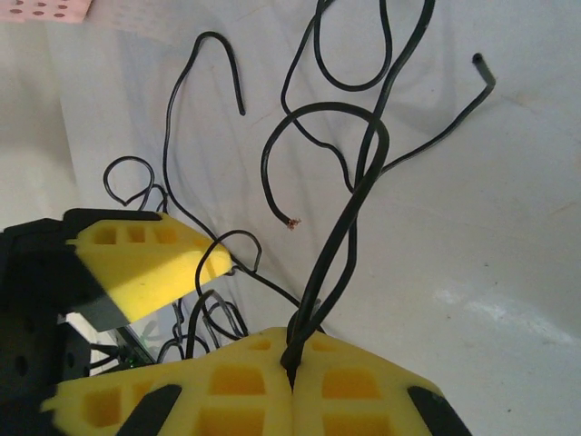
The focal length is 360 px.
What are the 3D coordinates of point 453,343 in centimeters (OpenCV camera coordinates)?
(5.4, 4.1, 11.6)

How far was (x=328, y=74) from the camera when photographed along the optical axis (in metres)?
0.131

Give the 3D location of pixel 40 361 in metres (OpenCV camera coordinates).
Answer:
(-0.091, 0.053, 0.130)

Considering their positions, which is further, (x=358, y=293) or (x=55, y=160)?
(x=55, y=160)

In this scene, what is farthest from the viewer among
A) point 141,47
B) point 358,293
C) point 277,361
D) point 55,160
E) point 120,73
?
point 55,160

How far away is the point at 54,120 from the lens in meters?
0.583

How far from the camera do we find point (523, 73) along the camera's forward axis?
0.086 m

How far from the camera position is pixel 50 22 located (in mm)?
445

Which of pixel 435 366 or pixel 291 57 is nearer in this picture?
pixel 435 366

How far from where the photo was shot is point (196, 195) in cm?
23.5

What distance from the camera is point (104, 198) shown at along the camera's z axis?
0.422 metres

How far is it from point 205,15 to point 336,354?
0.181 meters

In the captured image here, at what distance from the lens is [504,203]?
9.6 cm

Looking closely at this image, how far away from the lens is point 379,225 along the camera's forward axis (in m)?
0.129

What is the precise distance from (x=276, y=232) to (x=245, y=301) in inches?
2.36

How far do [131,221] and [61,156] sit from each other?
1.809 feet

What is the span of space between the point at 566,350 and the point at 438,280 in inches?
1.42

